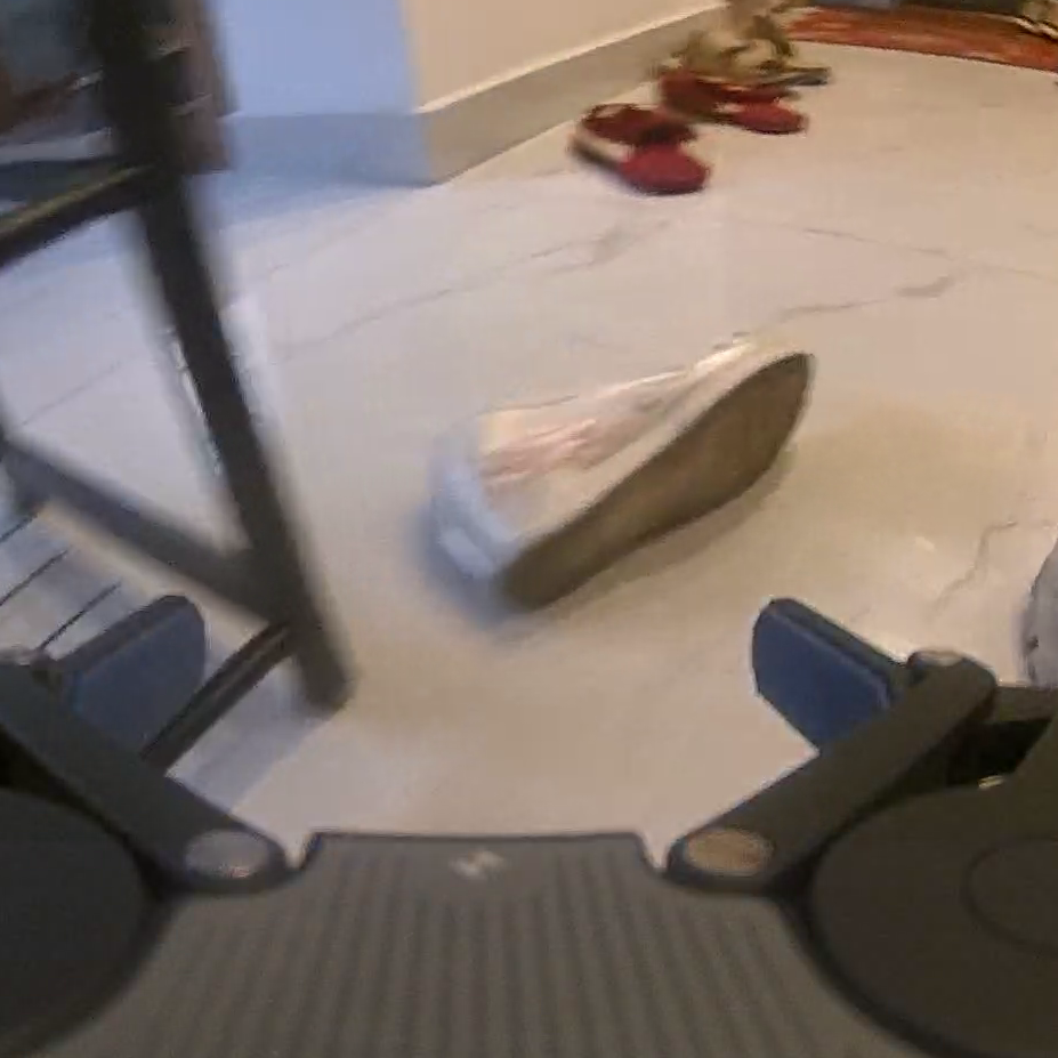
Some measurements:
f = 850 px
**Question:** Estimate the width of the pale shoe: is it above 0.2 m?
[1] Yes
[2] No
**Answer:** [2]

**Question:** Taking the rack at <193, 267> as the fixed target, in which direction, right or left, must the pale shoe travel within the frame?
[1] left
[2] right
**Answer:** [1]

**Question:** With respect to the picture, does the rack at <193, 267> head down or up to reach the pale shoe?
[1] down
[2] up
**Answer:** [1]

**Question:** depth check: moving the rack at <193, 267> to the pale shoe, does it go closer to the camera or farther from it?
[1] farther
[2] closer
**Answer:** [1]

